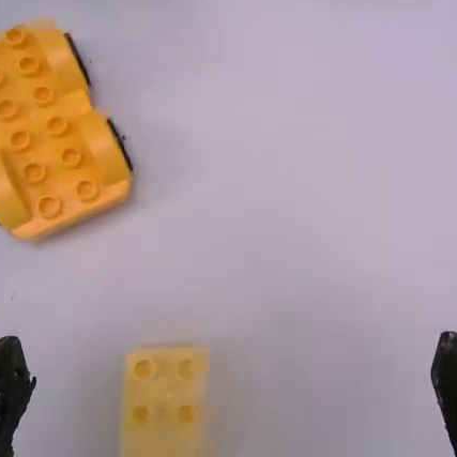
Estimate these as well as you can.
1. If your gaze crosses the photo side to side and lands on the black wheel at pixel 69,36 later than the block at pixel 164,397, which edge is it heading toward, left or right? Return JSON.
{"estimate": "left"}
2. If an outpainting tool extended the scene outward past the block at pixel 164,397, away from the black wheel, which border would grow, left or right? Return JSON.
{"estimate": "right"}
